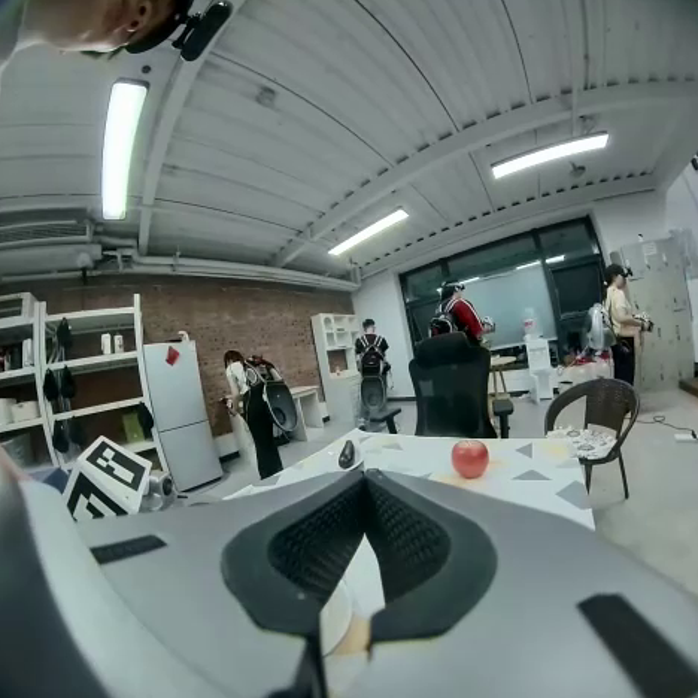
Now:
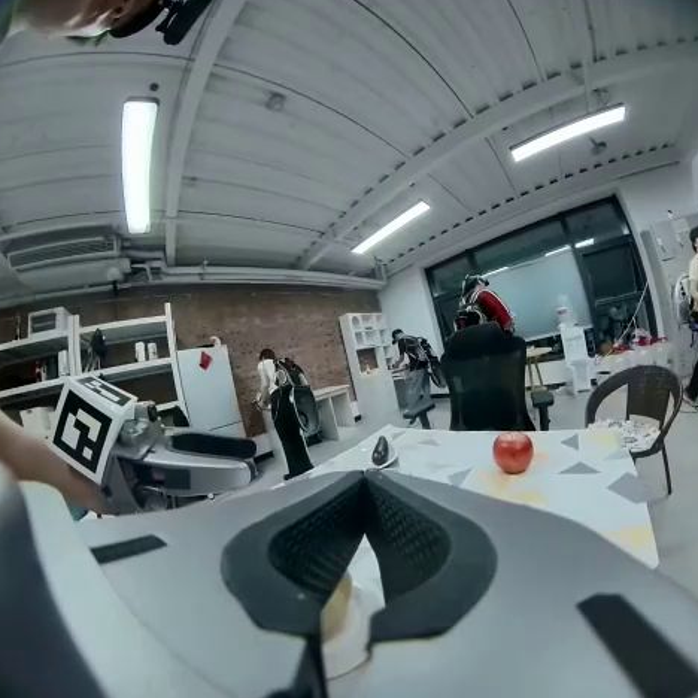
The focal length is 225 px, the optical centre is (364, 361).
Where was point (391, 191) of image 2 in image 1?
[372, 196]
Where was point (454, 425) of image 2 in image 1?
[419, 430]
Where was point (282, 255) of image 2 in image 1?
[257, 251]
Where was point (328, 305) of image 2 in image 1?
[301, 304]
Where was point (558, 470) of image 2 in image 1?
[511, 476]
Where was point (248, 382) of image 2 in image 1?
[215, 379]
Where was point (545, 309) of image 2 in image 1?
[512, 320]
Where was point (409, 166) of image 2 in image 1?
[391, 173]
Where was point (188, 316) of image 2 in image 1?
[157, 309]
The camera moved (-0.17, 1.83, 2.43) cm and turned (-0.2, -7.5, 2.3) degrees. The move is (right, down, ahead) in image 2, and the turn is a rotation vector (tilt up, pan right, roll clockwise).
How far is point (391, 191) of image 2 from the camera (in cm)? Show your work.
Same point in image 1: (372, 196)
Lens distortion: too large to triangulate
Estimated depth ≈ 205.7 cm
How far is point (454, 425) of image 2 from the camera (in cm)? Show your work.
Same point in image 1: (419, 430)
Lens distortion: small
With the camera's turn undone = (419, 430) rotated by (0.2, 7.5, -2.3) degrees = (454, 429)
Disparity in y = 429 − 425 = 4 px, too small to triangulate
Estimated depth ≈ 129.0 cm
